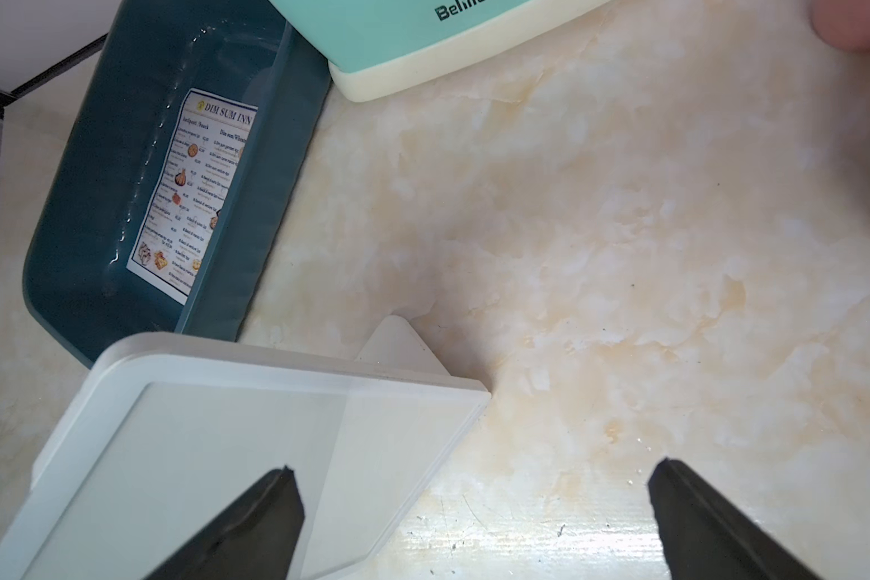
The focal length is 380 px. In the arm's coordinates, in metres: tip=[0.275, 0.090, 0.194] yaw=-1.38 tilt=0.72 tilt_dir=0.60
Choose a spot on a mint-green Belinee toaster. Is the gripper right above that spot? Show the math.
Mint-green Belinee toaster: pixel (401, 14)
Going straight down, the gripper lands at: (567, 400)
Offset right in the image ~ -0.097 m
Offset up in the image ~ 0.254 m
Image right, in the arm's axes = (cos(yaw), sin(yaw)) = (cos(-1.38), sin(-1.38)) = (0.190, -0.982)
Image up, in the arm's axes = (-sin(yaw), cos(yaw)) = (0.982, 0.190)
Move = offset right * image right + offset up * image up = -0.097 * (0.190, -0.982) + 0.254 * (0.982, 0.190) = (0.231, 0.144) m
Goal = tip + move = (0.275, 0.090) + (0.231, 0.144) = (0.506, 0.234) m
Distance to move = sqrt(0.231**2 + 0.144**2) = 0.272 m
Lined up (within 0.02 m)? 0.272 >= 0.02, so no
